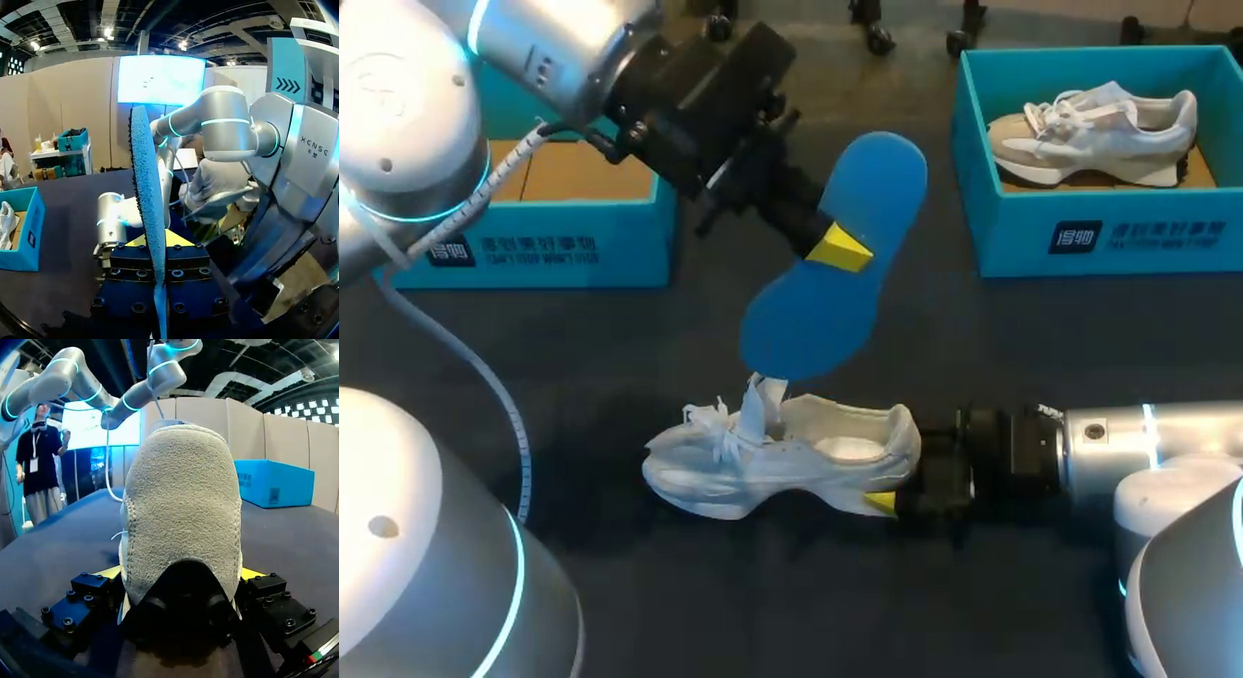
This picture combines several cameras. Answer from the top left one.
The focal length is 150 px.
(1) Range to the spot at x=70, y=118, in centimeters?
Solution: 180.6 cm
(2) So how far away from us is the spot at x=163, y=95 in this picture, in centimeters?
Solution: 163.9 cm
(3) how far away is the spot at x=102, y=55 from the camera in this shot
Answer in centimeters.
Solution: 425.0 cm
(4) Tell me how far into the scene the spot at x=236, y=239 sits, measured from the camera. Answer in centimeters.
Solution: 103.7 cm
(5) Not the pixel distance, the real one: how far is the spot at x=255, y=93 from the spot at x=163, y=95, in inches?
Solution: 71.9 in
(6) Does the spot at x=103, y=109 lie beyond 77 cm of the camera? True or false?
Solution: True
